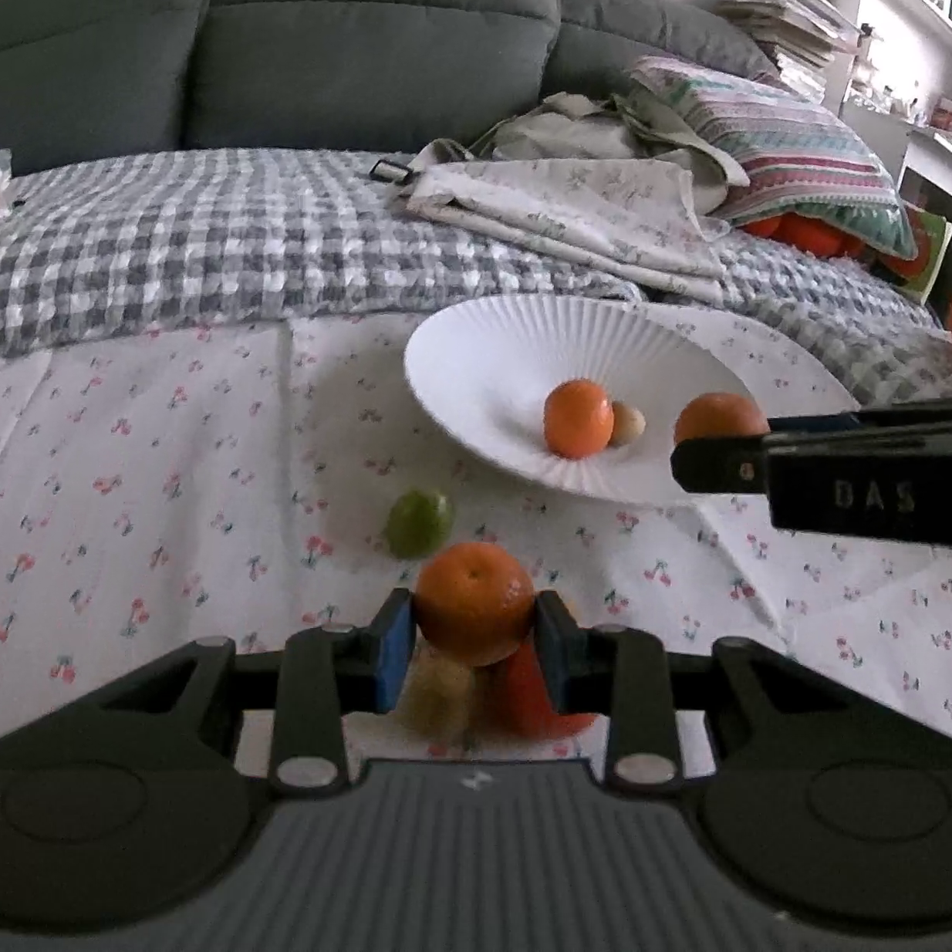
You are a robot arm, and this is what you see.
(1) To slide the cherry-print cloth near 98,490 away from the centre of the photo, which side of it should I push, left or right?
Solution: right
(2) If the camera fired its flash, would the green lime catch more of that light than the tangerine near 476,602?
Solution: no
